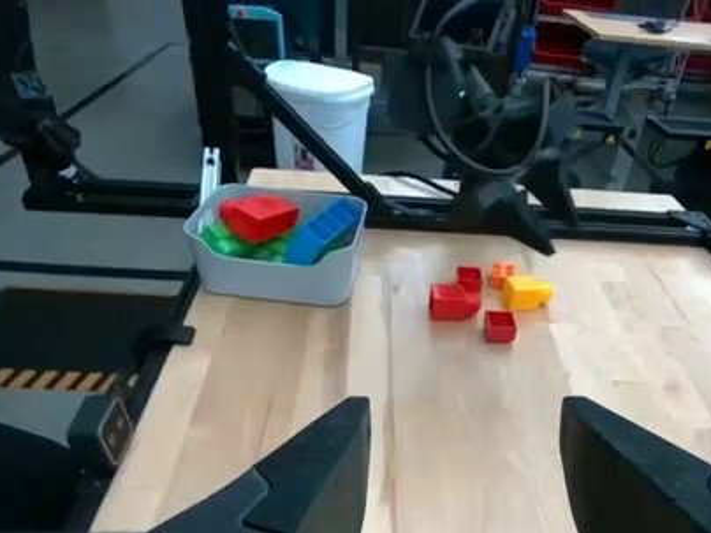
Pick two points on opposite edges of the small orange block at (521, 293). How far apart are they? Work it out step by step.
Physical size ≈ 5.8 cm
Edges: (504, 293), (551, 293)
Size in the image = 551 - 504 = 47 px
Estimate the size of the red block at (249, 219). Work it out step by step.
Physical size ≈ 8.6 cm
Edges: (220, 219), (296, 219)
Size in the image = 296 - 220 = 76 px
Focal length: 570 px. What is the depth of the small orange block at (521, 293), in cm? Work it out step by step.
Distance = focal length × physical size / size in the image = 570 × 5.8 / 47 = 70.3 cm
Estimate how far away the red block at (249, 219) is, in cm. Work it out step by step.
Distance = focal length × physical size / size in the image = 570 × 8.6 / 76 = 64.5 cm
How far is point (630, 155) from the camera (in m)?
2.633
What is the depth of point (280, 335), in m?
0.625
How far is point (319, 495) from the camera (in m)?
0.070
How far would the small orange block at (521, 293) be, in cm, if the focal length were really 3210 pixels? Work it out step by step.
Distance = focal length × physical size / size in the image = 3210 × 5.8 / 47 = 396.1 cm
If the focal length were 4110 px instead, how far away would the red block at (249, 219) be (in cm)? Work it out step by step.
Distance = focal length × physical size / size in the image = 4110 × 8.6 / 76 = 465.1 cm
